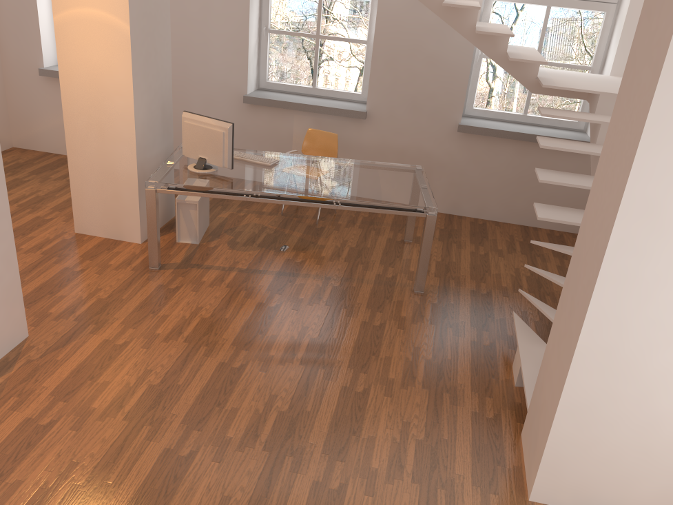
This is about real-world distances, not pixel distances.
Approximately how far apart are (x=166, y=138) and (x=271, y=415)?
303cm

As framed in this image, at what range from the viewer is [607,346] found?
2.67 meters

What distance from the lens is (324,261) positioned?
536 centimetres

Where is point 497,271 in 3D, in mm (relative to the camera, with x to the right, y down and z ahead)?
(1445, 168, 5502)

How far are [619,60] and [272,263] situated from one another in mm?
3777

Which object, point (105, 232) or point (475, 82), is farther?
point (475, 82)

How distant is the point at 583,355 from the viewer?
271cm

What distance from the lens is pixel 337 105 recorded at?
6.49 metres

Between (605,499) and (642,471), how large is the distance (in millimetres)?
245

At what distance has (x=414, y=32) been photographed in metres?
6.01

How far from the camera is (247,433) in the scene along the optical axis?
3349 millimetres

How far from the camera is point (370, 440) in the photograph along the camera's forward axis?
3387mm

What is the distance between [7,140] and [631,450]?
23.9ft

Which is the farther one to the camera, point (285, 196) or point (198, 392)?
point (285, 196)

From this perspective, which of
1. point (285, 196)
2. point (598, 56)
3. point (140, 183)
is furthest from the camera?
point (598, 56)

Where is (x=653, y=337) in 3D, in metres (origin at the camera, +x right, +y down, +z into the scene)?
(1.35, 0.36, 2.61)

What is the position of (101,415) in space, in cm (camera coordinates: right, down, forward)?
(-130, 90, 337)

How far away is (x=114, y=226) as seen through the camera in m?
5.32

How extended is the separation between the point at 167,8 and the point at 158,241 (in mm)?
1971

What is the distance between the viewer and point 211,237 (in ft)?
18.4

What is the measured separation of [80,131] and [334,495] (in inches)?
143

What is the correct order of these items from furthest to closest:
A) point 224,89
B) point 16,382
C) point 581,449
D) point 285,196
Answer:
point 224,89 → point 285,196 → point 16,382 → point 581,449

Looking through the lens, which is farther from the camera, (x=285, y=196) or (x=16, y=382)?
(x=285, y=196)
